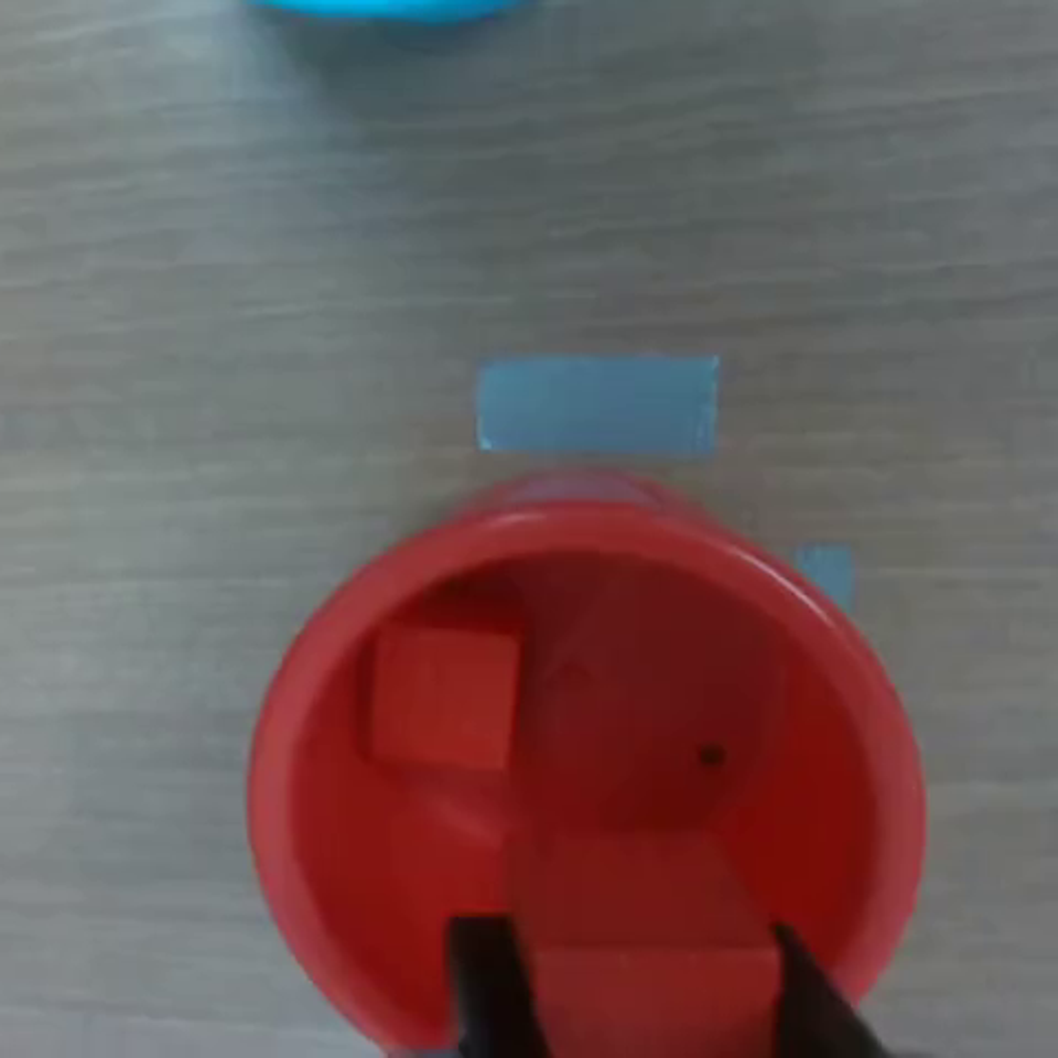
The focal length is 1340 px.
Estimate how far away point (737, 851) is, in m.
0.243
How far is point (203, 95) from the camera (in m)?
0.251
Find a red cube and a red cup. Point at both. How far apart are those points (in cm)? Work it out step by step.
Red cube: at (640, 951), depth ~ 13.5 cm
Red cup: at (309, 880), depth ~ 20.6 cm
Difference in the image plane ~ 3.7 cm
Depth difference = 20.6 - 13.5 = 7.1 cm
Total distance = sqrt(difference in the image plane**2 + depth difference**2) = sqrt(3.7**2 + 7.1**2) = 8.0 cm
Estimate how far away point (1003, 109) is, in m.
0.229
